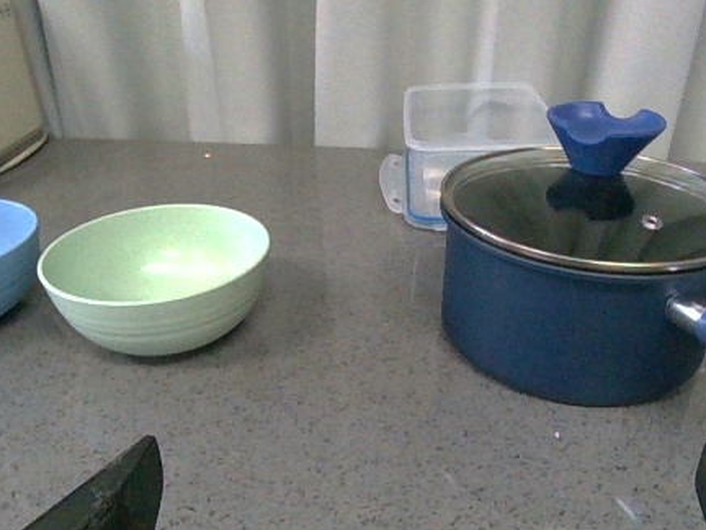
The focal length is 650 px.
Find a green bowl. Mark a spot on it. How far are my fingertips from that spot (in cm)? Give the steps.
Where the fingertips would meet: at (414, 455), depth ~ 10.0 cm
Green bowl: at (157, 280), depth ~ 43.0 cm
Forward = object depth - fingertip depth = 43.0 - 10.0 = 33.0 cm
Right of the fingertips ~ -14.4 cm
Down from the fingertips ~ -4.1 cm
Total distance = sqrt(forward**2 + right**2 + down**2) = sqrt(33.0**2 + (-14.4)**2 + (-4.1)**2) = 36.2 cm
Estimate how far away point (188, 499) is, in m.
0.29
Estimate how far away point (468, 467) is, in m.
0.30
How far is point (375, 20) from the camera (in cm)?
66.1
